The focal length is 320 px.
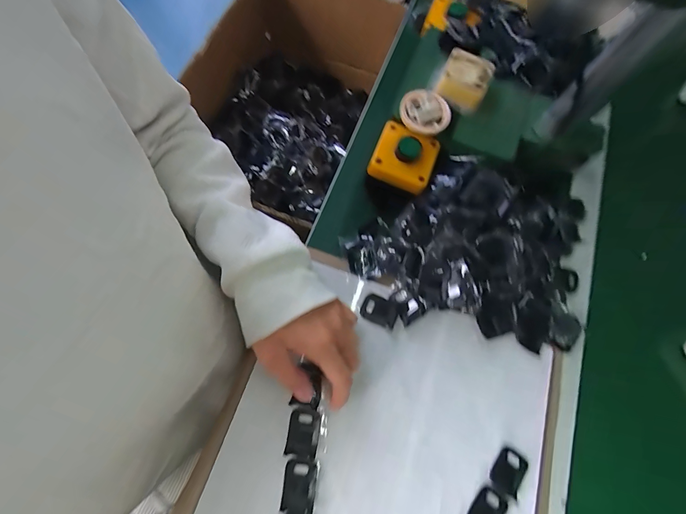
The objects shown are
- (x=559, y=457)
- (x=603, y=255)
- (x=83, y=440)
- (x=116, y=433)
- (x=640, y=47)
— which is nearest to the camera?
(x=83, y=440)

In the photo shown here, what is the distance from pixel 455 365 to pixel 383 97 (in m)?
0.342

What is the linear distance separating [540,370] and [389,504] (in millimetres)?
203

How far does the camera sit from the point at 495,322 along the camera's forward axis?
347 mm

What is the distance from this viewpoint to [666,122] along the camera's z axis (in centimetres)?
54.2

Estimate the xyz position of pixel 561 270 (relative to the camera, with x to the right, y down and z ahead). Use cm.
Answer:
(26.3, 1.7, 38.7)

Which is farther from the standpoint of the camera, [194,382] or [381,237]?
[381,237]

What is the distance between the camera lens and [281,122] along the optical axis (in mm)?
586

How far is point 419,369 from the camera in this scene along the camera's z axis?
0.336 m

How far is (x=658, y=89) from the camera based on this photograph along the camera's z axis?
0.507 metres

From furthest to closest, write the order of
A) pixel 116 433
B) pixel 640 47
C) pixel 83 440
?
pixel 640 47 → pixel 116 433 → pixel 83 440

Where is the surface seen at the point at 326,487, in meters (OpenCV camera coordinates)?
(-0.015, 0.214, 0.298)

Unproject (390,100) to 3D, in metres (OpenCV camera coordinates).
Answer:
(0.061, -0.202, 0.416)

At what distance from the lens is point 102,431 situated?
0.232 m

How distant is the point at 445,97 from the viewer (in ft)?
1.246

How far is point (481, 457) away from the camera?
1.036 ft

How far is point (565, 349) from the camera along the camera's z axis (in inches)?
14.25

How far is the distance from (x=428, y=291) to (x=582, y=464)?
339 mm

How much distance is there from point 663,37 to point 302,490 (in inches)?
19.92

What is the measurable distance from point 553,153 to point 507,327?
0.222 m

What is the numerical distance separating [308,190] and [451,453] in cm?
42.4

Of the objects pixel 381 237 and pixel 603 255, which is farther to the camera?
pixel 603 255

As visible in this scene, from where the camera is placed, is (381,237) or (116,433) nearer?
(116,433)
